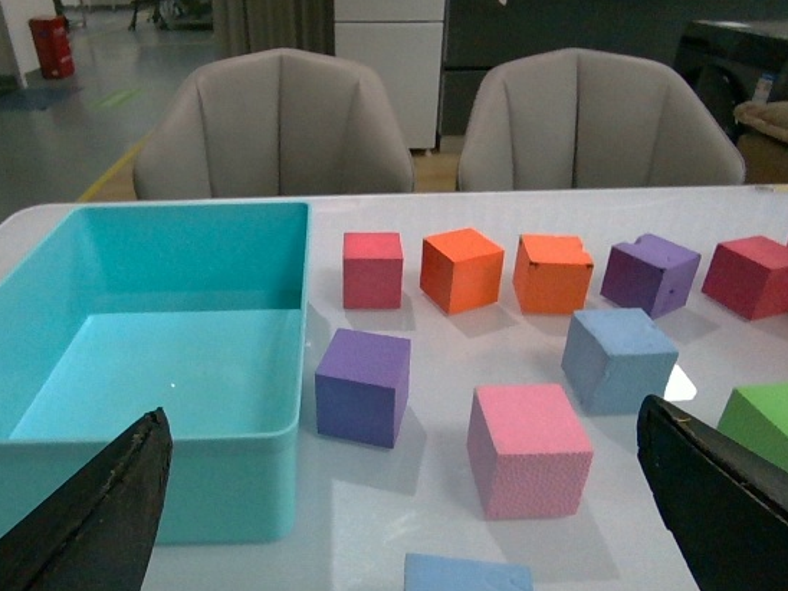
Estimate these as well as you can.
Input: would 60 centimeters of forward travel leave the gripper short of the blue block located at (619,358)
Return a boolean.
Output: False
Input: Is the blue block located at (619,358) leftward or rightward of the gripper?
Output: Right
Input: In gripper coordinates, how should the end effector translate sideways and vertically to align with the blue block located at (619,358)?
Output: 19.9 centimeters to the right, 18.9 centimeters down
